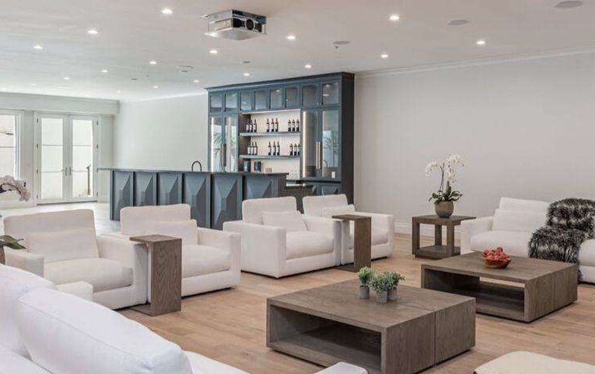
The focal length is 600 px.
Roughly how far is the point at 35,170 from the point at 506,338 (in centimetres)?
1364

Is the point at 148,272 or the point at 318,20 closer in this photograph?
the point at 148,272

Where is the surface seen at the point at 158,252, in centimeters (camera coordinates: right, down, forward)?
(-113, 53, 490)

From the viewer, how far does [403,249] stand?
843 centimetres

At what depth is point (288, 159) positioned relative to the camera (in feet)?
37.4

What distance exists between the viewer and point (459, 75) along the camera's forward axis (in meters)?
9.27

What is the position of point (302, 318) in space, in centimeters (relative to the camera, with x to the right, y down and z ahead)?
(3, 92, 415)

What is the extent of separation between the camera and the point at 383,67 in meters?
9.81

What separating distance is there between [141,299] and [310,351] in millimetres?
2026

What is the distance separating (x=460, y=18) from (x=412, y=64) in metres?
3.18

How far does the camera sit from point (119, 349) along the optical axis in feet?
5.43

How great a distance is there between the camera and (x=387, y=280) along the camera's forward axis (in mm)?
3829

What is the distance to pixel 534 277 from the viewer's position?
4678mm

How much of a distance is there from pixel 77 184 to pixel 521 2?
1322cm

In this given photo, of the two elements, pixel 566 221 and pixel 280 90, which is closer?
pixel 566 221

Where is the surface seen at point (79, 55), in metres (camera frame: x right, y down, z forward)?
(-3.23, -1.95, 9.01)

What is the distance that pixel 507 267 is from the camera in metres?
5.08

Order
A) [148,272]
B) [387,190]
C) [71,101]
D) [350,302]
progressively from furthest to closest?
1. [71,101]
2. [387,190]
3. [148,272]
4. [350,302]

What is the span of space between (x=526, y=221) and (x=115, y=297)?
186 inches

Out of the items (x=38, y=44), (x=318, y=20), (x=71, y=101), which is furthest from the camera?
(x=71, y=101)

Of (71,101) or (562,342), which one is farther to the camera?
(71,101)

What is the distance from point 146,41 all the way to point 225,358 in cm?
522

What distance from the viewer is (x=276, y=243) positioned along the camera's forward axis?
6280mm
